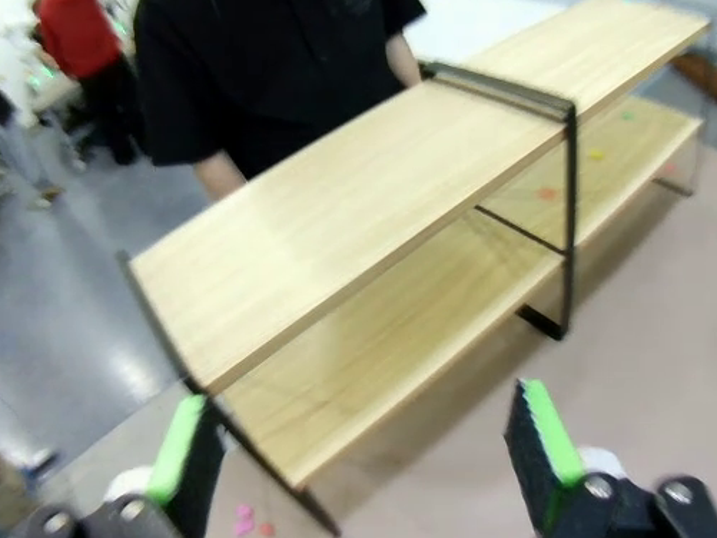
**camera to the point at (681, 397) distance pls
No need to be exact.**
568 mm.

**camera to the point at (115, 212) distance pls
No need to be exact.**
2998 mm.

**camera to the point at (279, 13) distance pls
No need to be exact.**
665 mm.

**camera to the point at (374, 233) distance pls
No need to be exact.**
407 mm.

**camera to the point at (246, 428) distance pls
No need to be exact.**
521 mm.

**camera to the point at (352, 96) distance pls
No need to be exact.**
766 mm.

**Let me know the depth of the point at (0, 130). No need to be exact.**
2884 mm.

